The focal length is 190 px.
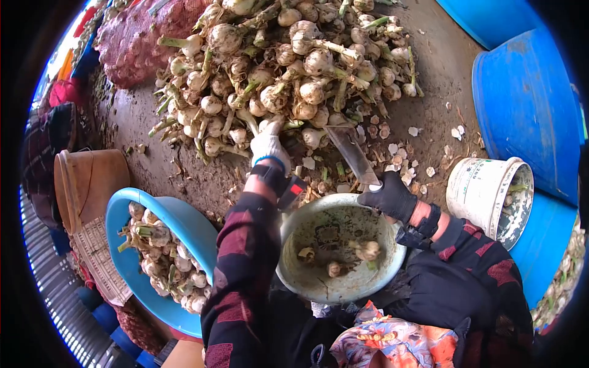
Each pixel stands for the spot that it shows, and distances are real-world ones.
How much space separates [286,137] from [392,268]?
428 millimetres

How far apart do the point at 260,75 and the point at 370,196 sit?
1.013ft

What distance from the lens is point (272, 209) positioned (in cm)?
32.0

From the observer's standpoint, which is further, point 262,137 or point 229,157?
point 229,157

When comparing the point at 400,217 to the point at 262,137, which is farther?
the point at 262,137

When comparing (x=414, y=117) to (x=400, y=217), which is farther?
(x=414, y=117)

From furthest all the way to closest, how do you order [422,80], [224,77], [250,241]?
[422,80] > [224,77] > [250,241]

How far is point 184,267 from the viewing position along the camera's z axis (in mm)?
380

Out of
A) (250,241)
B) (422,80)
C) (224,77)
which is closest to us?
(250,241)

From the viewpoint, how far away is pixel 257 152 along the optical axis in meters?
0.344

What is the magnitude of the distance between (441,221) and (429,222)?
0.073 feet

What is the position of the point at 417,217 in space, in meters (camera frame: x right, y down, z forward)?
(0.182, 0.050, 0.268)

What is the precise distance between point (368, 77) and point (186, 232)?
48.9cm

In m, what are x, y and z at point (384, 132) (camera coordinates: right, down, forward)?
(0.209, -0.147, 0.462)

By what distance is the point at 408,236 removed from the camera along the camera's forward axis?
30.0cm

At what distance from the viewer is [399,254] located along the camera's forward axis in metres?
0.415

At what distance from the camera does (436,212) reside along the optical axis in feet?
0.850

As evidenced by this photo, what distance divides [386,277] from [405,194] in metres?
0.290

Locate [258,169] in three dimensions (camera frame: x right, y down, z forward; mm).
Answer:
(-85, -29, 322)

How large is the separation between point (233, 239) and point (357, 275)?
40.9 centimetres

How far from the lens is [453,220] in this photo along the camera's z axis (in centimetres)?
24.4

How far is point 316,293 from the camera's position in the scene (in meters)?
0.468

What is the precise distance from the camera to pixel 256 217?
10.80 inches
